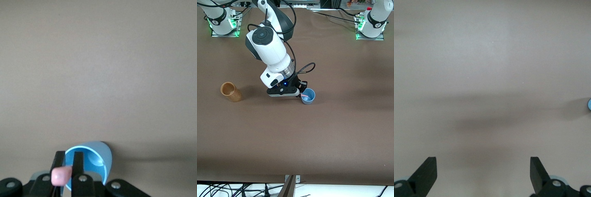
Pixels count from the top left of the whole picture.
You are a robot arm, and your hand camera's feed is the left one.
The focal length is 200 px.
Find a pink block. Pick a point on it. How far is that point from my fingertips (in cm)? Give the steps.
Where the fingertips would meet: at (70, 164), depth ≈ 16.4 cm
Pink block: at (60, 176), depth ≈ 11.9 cm
Forward = object depth − fingertip depth = 11.9 − 16.4 = -4.5 cm
Right of the fingertips ≈ -0.3 cm
Down from the fingertips ≈ -0.9 cm
Distance = √(forward² + right² + down²) = √((-4.5)² + (-0.3)² + (-0.9)²) = 4.6 cm
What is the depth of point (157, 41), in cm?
38.1
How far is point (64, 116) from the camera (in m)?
0.438
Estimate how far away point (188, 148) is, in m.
0.358
